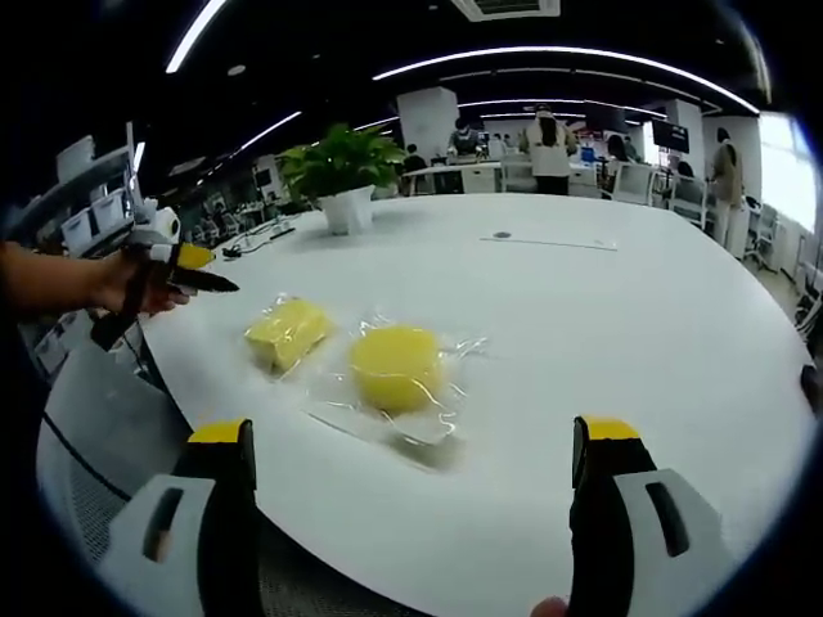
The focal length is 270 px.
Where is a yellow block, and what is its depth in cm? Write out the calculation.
Position in the image: (395, 360)
Endpoints: (353, 376), (440, 362)
Apparent size = sqrt((440 - 353)**2 + (376 - 362)**2) = 88 px
Actual size ~ 7.3 cm
Distance from the camera = focal length * actual size / apparent size = 270 * 7.3 / 88 = 22.4 cm
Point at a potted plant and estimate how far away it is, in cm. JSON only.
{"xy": [336, 172], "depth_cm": 65.8}
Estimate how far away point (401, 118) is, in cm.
467.1
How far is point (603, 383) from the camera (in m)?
0.192
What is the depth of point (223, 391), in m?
0.259
